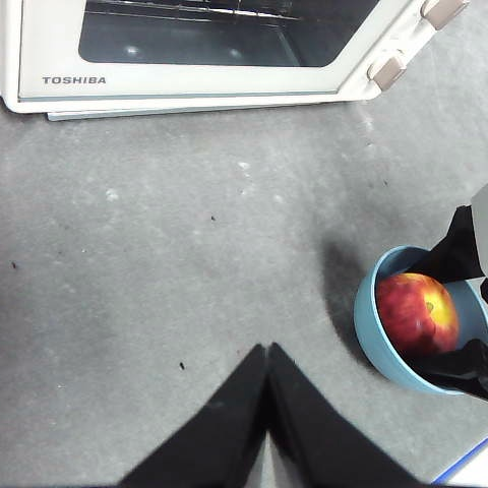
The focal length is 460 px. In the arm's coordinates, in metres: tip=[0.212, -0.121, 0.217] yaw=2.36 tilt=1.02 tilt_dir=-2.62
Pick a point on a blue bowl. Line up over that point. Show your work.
Blue bowl: pixel (367, 327)
Going straight down, the gripper lands at: (134, 472)
Gap right in the image ≈ 0.148 m
Gap up in the image ≈ 0.101 m
Image right, in the arm's axes = (cos(yaw), sin(yaw)) = (cos(2.36), sin(2.36)) = (-0.710, 0.704)
Image up, in the arm's axes = (-sin(yaw), cos(yaw)) = (-0.704, -0.710)
Move = gap right · image right + gap up · image up = 0.148 · (-0.710, 0.704) + 0.101 · (-0.704, -0.710) = (-0.176, 0.032) m
Goal = tip + move = (0.212, -0.121) + (-0.176, 0.032) = (0.036, -0.089) m
Distance to move = √((-0.176)² + 0.032²) = 0.179 m
Lined up before the move (within 0.02 m)? 0.179 ≥ 0.02, so no
